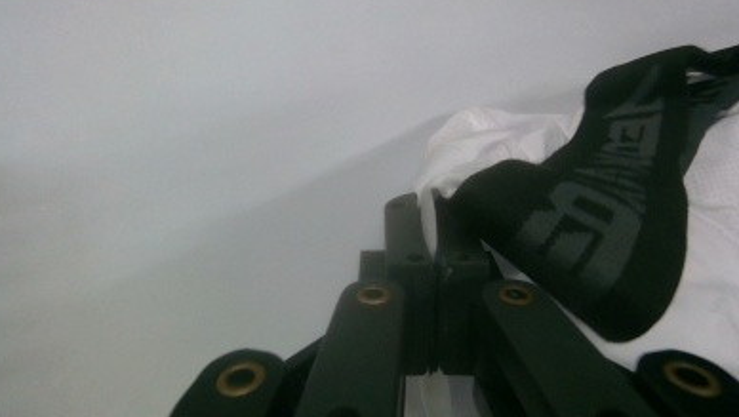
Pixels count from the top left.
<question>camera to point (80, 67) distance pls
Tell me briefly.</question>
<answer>I'd say 0.189 m.</answer>
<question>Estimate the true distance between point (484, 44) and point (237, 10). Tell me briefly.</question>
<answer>~0.151 m</answer>
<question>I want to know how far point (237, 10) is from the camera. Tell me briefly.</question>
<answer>0.231 m.</answer>
